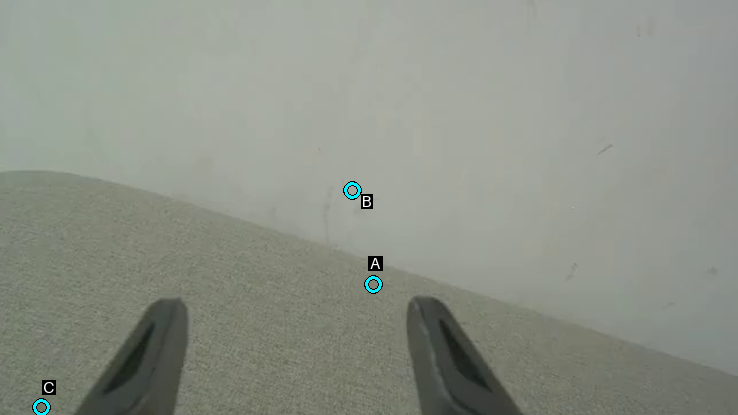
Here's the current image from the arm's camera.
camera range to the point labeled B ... 0.593 m
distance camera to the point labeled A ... 0.411 m
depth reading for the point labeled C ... 0.234 m
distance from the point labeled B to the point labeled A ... 0.197 m
